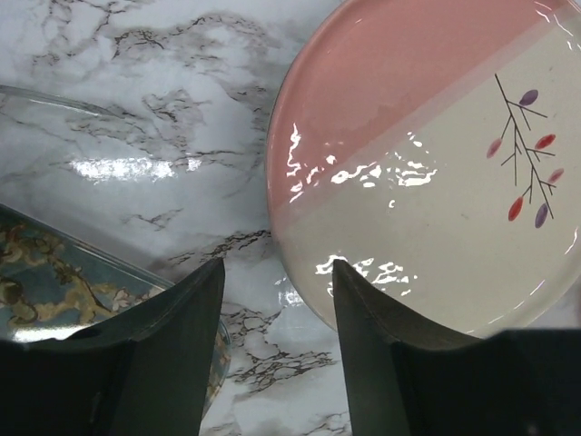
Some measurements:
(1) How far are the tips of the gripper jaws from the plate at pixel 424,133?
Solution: 103 millimeters
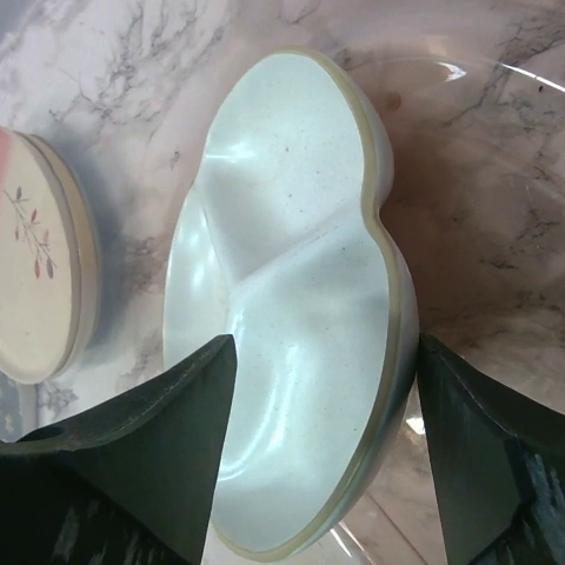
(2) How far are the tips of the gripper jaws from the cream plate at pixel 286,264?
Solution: 47 millimeters
